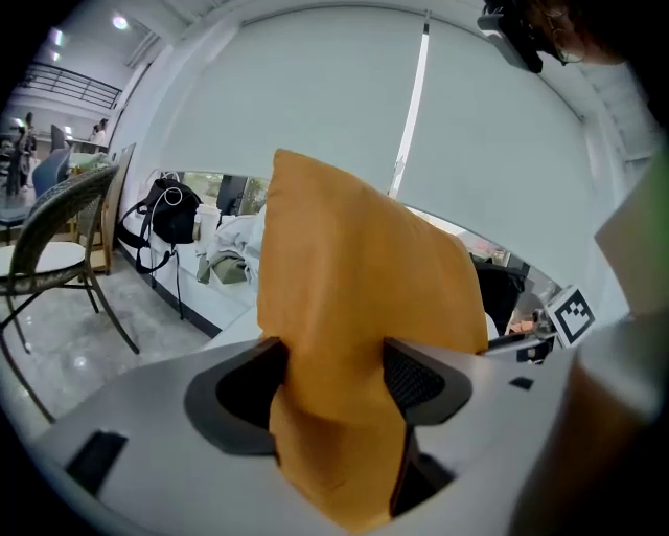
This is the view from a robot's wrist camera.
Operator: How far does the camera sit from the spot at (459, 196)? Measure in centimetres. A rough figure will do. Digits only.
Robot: 51
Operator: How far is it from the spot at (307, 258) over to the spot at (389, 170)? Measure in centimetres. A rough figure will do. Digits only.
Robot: 62
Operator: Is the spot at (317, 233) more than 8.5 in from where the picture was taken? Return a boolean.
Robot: False
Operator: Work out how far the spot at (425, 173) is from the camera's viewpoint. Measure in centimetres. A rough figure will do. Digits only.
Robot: 52
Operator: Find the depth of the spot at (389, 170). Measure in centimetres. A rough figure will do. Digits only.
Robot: 54
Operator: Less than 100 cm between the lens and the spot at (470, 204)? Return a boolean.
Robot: True
